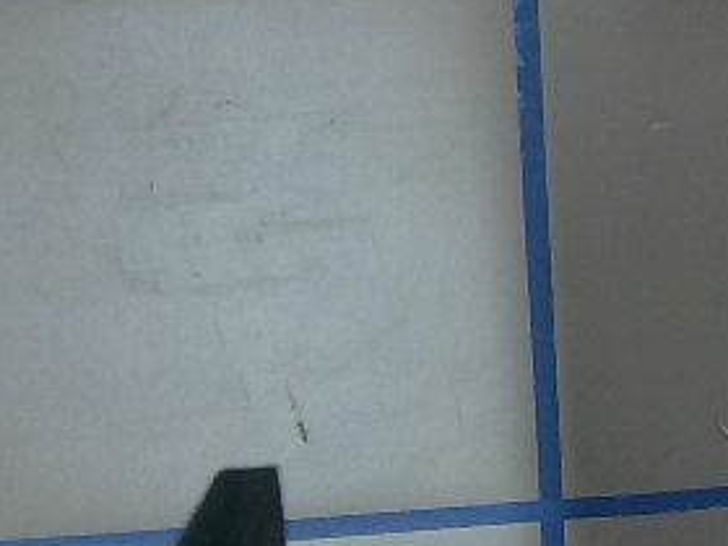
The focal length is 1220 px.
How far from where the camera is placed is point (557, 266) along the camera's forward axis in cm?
49.3

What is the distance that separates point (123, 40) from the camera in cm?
48.2

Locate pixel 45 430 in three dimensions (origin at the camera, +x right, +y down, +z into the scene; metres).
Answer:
(-0.129, 0.064, 0.534)

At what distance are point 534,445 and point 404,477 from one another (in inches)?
2.23

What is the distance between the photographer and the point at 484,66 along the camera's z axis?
47.1 centimetres

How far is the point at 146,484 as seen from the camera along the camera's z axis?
0.538m

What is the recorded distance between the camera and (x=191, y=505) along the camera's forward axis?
0.539 m

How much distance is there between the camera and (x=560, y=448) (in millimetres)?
517

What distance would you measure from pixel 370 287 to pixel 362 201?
0.036 meters

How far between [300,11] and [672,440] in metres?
0.235

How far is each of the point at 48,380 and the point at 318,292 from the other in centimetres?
11.7

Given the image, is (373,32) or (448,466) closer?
(373,32)

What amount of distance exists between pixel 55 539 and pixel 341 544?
0.120 metres

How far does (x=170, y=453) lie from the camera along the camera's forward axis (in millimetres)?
533

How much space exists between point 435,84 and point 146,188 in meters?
0.121

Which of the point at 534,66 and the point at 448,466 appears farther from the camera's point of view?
the point at 448,466

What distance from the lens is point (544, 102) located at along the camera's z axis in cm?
47.3

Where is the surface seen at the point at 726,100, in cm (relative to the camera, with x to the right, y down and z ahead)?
(14.3, -6.8, 46.5)

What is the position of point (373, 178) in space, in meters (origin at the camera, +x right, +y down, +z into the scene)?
(0.004, -0.038, 0.489)

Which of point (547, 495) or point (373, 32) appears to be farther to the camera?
point (547, 495)

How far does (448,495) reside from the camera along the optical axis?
528 mm
